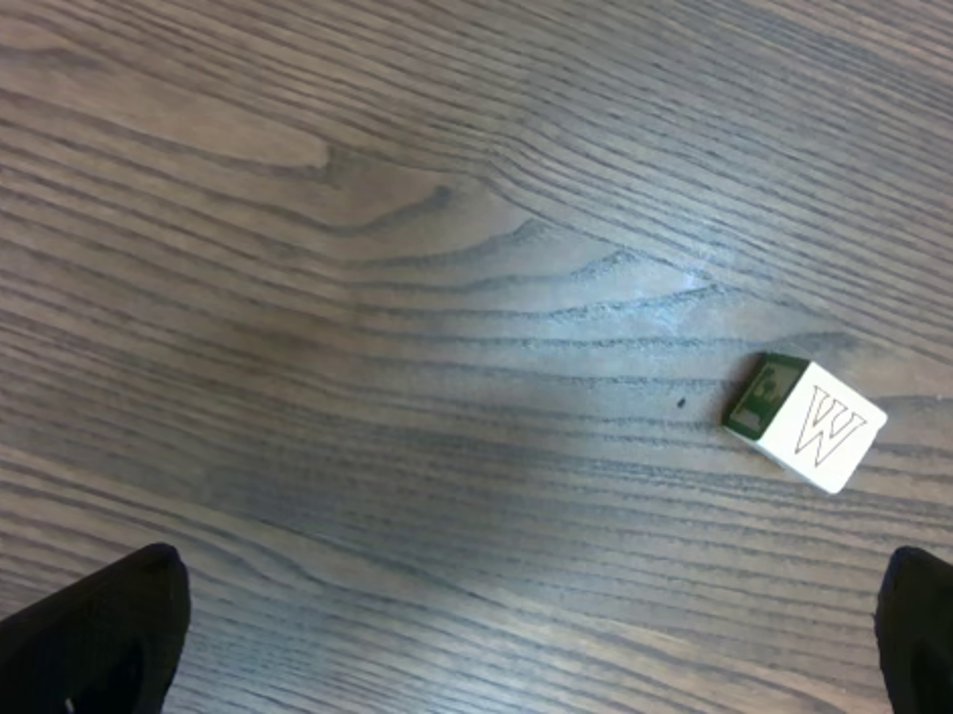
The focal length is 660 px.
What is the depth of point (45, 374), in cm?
20.3
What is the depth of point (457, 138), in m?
0.210
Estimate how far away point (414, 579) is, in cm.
21.8
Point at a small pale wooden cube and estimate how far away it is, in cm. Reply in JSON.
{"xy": [808, 420], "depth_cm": 19.5}
